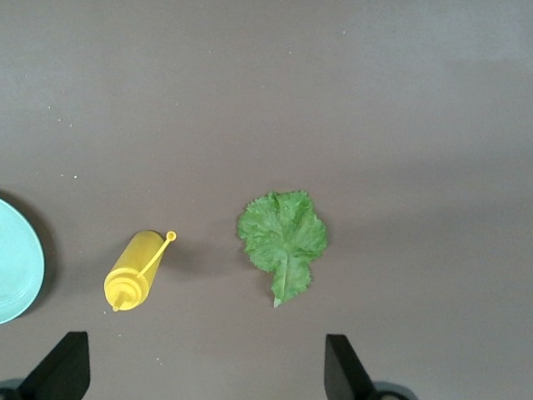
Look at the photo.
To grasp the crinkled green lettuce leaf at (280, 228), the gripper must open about 11.0 cm.
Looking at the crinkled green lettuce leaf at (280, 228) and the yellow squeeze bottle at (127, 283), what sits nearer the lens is the yellow squeeze bottle.
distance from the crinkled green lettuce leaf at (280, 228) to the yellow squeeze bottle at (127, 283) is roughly 22.7 cm
